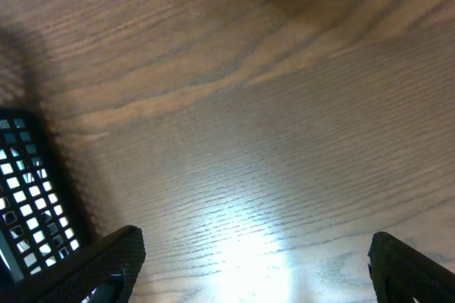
Is the black basket near column 36, row 227 at a distance of less than 50 centimeters from the tips of the gripper fingers? (yes/no)
Answer:
Yes.
